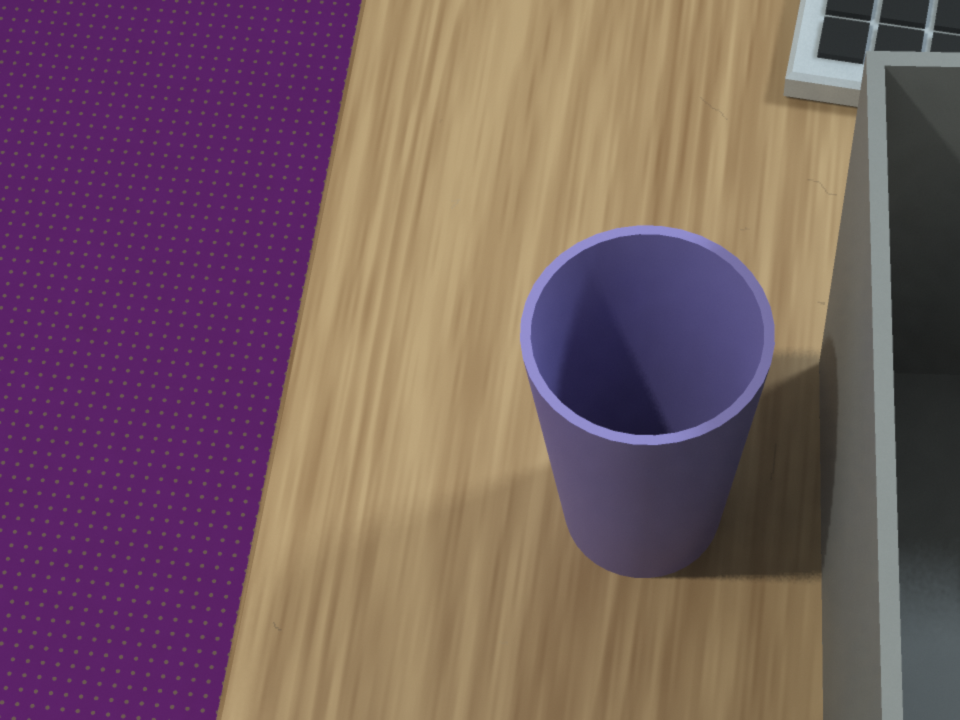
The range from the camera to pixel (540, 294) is 69.7 cm.
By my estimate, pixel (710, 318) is 72.6 cm from the camera.
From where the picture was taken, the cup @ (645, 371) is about 76.1 cm away.
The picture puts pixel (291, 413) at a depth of 80.8 cm.
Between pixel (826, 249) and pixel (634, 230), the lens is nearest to pixel (634, 230).
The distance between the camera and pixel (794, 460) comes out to 79.1 cm.
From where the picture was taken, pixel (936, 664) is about 75.1 cm away.
